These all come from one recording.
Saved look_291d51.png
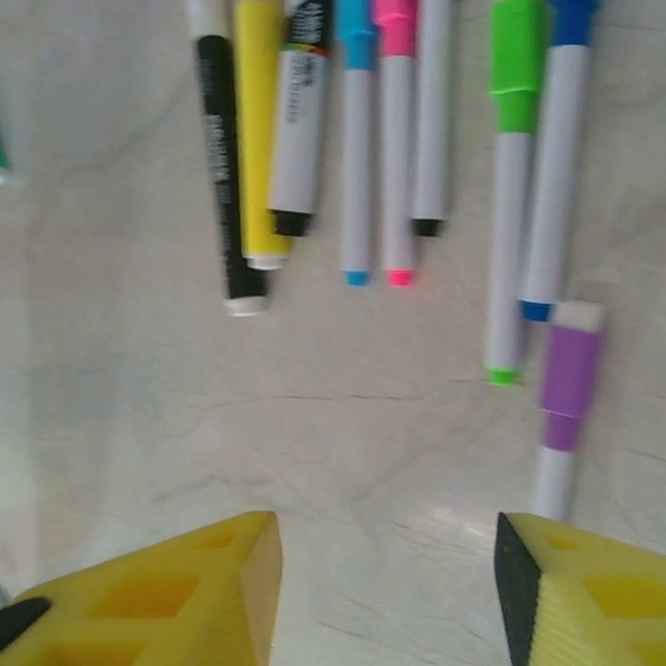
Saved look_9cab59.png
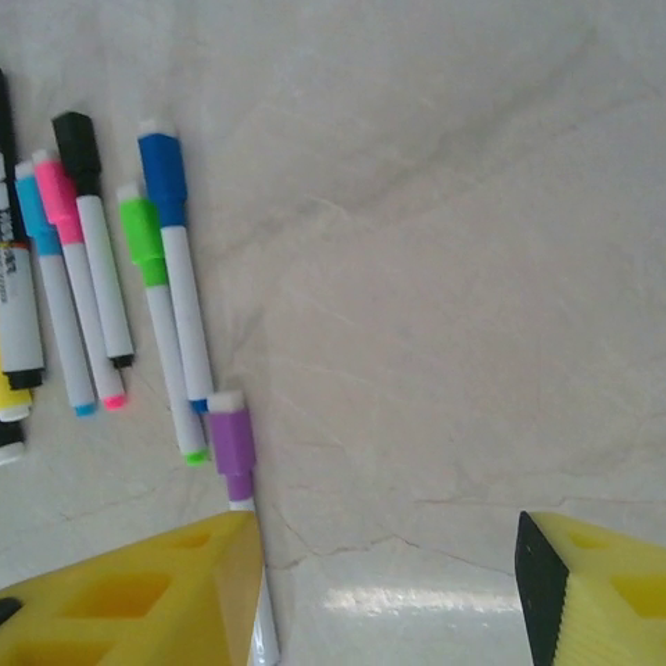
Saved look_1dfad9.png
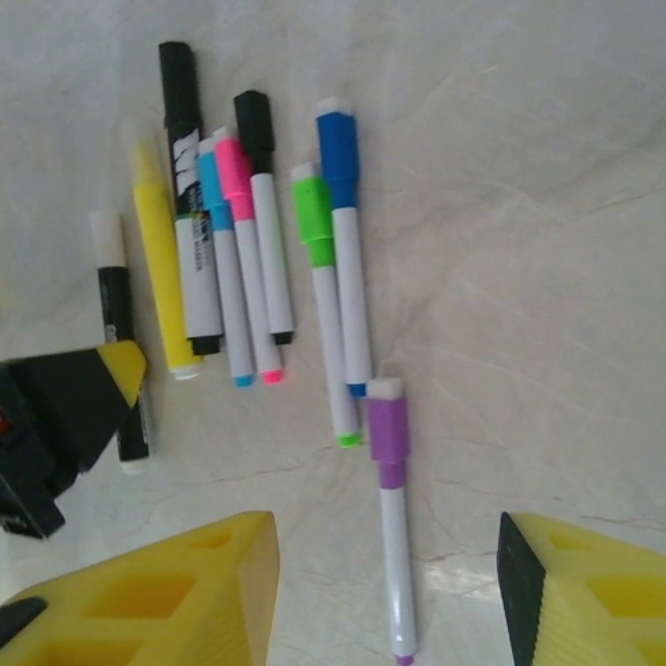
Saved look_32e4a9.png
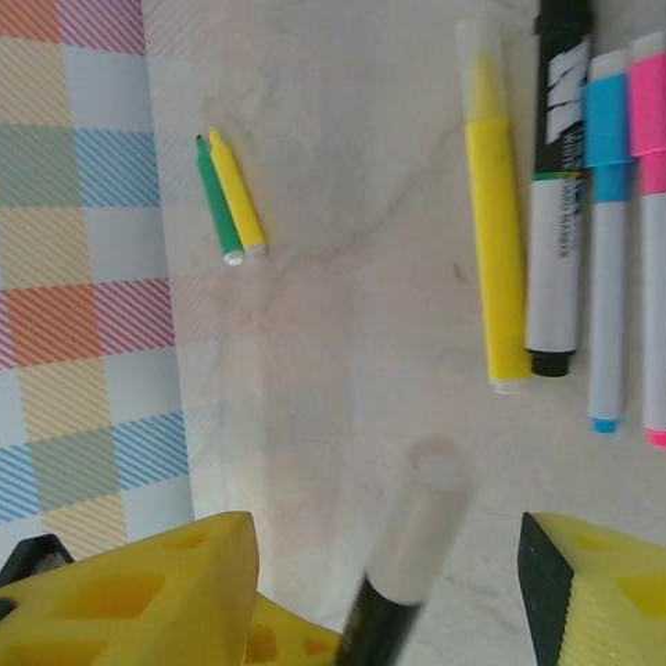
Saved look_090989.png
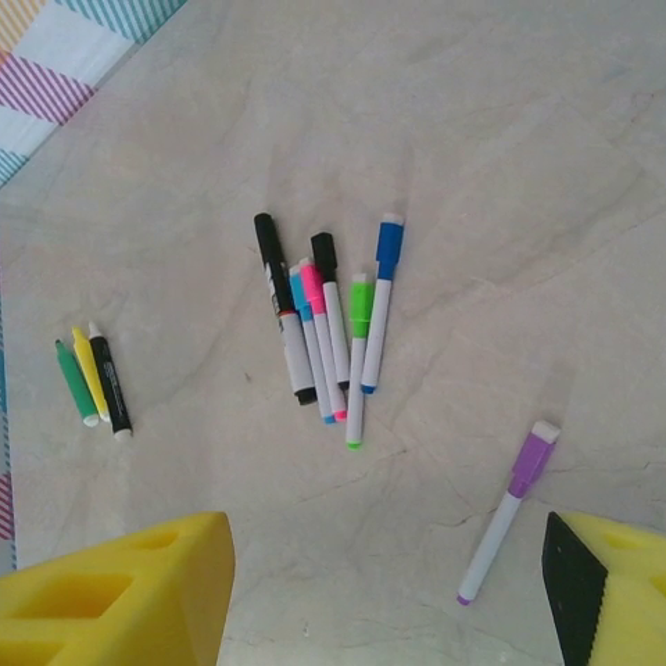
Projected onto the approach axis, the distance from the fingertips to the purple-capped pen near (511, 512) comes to 0.153 meters.
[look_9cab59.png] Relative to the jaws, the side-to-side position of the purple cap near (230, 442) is 0.059 meters to the left.
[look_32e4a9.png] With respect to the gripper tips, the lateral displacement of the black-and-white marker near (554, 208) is 0.053 meters to the right.
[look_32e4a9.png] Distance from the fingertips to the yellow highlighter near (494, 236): 0.131 meters.
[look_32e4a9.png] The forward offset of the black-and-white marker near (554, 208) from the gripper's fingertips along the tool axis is 0.104 meters.
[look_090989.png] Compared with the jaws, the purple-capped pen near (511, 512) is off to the right.
